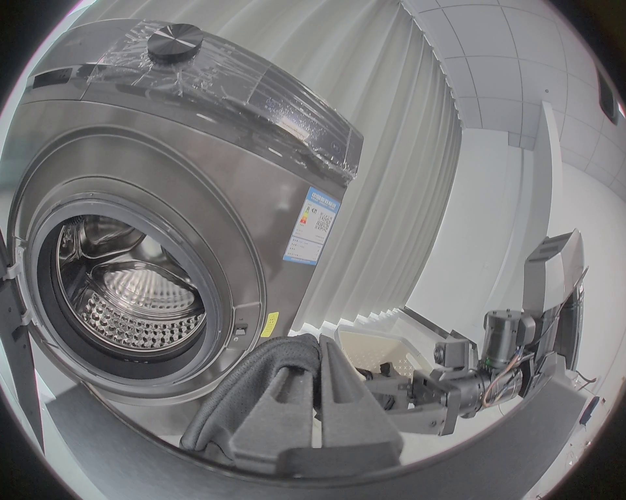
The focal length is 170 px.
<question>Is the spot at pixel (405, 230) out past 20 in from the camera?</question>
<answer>Yes.</answer>
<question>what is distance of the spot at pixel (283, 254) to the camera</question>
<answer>The depth is 0.238 m.</answer>
